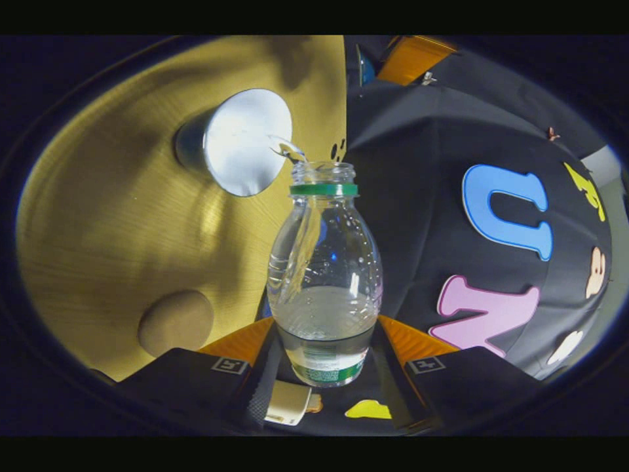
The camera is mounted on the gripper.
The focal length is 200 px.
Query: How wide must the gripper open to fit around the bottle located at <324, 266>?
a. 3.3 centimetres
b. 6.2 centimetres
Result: b
